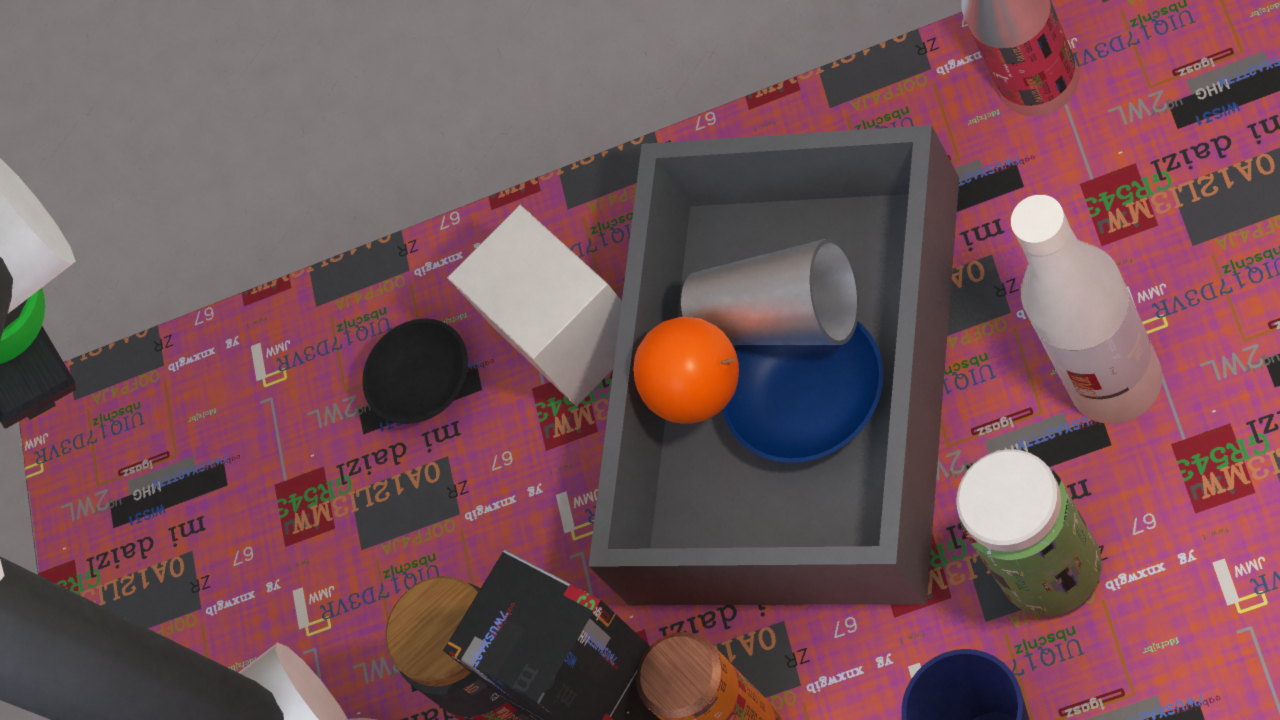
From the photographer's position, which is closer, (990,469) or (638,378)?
(990,469)

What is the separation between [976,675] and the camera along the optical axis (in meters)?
1.668

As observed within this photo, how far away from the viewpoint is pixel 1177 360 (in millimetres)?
1767

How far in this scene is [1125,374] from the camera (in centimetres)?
170.8

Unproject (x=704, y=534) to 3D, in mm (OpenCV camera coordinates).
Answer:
(42, 114, 1827)

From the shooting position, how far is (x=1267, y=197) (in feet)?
5.878

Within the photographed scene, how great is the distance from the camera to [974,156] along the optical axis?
6.155ft

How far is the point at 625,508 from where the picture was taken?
1.796m

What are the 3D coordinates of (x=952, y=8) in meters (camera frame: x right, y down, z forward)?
(0.334, -0.376, 2.996)

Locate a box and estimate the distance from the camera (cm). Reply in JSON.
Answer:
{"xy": [544, 303], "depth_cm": 184.7}

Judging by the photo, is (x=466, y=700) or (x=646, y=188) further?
(x=646, y=188)

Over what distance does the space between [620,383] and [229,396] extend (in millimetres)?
341

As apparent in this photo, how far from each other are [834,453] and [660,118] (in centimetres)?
129.3

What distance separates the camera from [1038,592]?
1.683m

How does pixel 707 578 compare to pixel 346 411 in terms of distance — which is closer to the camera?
pixel 707 578

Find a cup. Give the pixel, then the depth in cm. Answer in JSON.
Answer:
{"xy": [779, 297], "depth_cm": 177.9}

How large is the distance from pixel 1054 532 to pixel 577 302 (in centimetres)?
37.7

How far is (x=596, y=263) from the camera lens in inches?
76.51

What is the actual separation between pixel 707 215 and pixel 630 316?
13.1 centimetres
